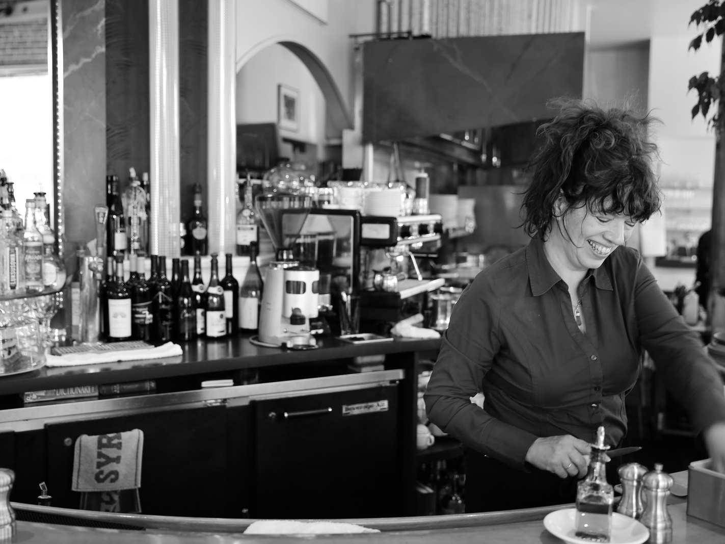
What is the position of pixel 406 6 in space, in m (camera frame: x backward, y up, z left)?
(-5.32, 1.79, -0.30)

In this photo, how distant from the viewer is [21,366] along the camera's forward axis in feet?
8.42

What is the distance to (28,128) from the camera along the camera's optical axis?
3.37 metres

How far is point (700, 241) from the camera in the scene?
20.0ft

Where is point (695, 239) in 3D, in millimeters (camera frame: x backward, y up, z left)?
(-9214, 378, -3857)

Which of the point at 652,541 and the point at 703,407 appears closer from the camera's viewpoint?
the point at 652,541

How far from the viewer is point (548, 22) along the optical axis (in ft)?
21.8

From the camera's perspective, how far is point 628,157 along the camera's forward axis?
170cm

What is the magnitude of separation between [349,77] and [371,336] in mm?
2623

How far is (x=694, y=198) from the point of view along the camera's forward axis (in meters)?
9.13

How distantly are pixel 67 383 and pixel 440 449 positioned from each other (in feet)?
5.63

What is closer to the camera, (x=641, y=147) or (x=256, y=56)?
(x=641, y=147)

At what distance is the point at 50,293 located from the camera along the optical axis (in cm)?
273

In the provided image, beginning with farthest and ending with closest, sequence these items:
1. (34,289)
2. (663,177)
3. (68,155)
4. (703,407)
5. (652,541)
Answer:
(663,177)
(68,155)
(34,289)
(703,407)
(652,541)

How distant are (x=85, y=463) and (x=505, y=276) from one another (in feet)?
5.17

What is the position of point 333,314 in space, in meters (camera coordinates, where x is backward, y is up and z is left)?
(-3.52, -0.19, 0.13)

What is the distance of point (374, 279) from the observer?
11.9ft

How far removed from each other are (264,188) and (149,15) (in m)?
0.97

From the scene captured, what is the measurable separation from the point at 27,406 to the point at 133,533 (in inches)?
54.4

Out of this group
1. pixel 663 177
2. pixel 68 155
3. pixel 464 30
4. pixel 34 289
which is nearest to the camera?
pixel 34 289

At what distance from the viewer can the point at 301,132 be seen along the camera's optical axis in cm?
658

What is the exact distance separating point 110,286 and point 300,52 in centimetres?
248
